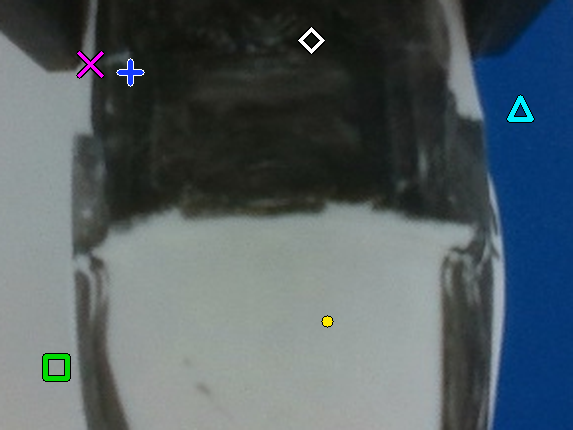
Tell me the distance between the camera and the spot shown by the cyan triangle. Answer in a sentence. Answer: The spot shown by the cyan triangle sits 20.4 cm from the camera.
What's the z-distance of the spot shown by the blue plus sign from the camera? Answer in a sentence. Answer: The spot shown by the blue plus sign has a depth from the camera of 22.5 cm.
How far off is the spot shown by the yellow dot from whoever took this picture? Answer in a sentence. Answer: The spot shown by the yellow dot sits 9.3 cm from the camera.
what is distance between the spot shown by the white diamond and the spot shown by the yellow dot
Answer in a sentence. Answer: Going straight from the spot shown by the white diamond to the spot shown by the yellow dot covers 2.9 cm.
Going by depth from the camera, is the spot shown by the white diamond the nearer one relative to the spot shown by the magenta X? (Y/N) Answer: Y
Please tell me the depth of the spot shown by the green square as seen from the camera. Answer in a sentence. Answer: In this image, the depth of the spot shown by the green square is roughly 20.1 cm.
